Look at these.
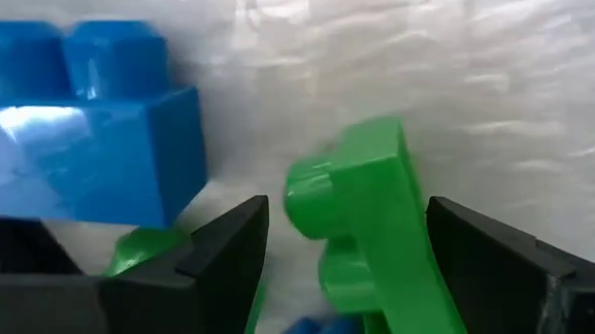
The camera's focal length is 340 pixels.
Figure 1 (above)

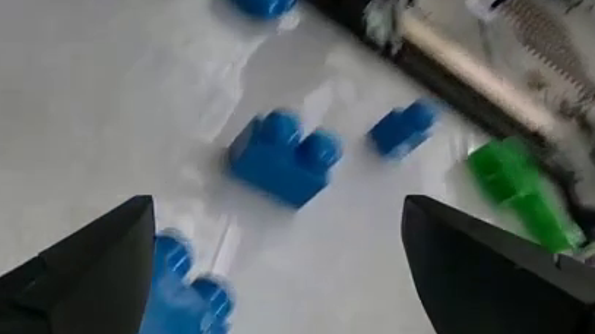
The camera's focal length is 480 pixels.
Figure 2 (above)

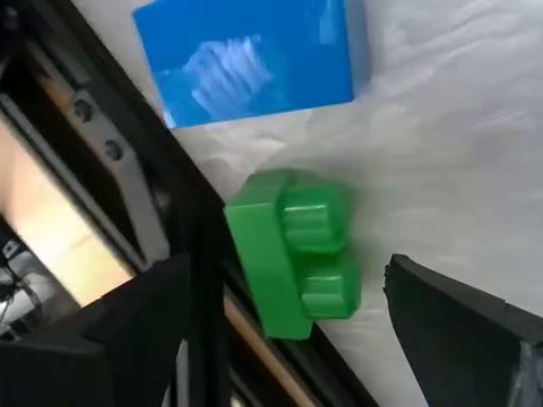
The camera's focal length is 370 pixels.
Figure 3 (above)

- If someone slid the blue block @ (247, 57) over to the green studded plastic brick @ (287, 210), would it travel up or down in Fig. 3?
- down
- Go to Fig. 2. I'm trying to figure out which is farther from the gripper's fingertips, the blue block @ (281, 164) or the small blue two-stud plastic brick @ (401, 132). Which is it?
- the small blue two-stud plastic brick
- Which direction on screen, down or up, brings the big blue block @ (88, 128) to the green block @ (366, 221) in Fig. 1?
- down
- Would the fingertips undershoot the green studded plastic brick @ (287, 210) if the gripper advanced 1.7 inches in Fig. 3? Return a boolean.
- false
